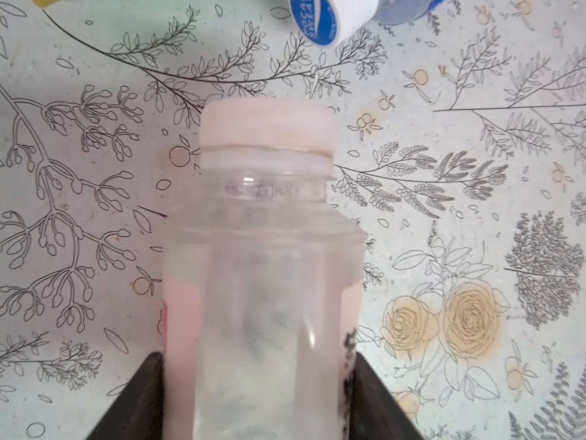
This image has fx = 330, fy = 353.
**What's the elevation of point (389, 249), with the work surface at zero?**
0.0 cm.

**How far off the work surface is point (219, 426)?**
7.9 cm.

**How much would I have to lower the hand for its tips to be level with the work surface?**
5.8 cm.

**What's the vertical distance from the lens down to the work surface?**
15.2 cm.

